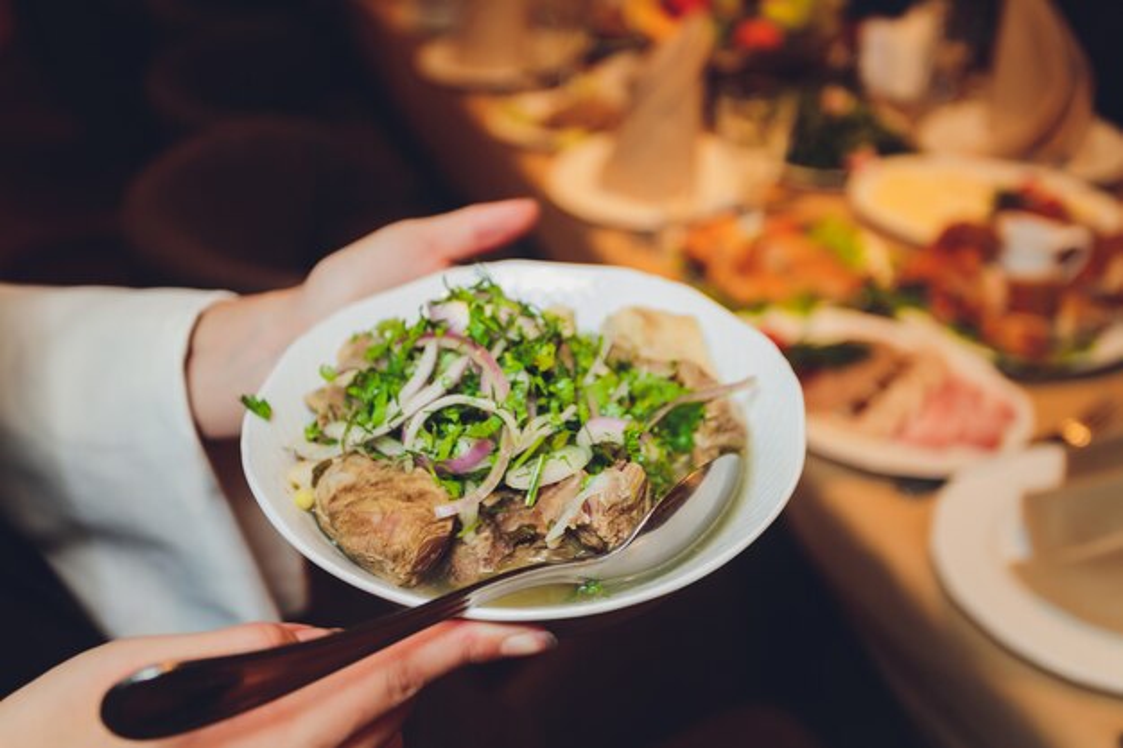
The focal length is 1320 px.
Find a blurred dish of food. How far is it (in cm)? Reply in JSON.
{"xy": [897, 395], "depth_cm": 70.7}
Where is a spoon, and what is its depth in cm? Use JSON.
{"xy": [327, 653], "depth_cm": 41.9}
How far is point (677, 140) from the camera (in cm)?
95.4
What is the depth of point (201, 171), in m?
0.909
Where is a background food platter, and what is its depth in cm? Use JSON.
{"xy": [962, 192], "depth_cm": 96.3}
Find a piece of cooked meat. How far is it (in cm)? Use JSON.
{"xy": [383, 517], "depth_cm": 46.4}
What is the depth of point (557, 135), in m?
1.076
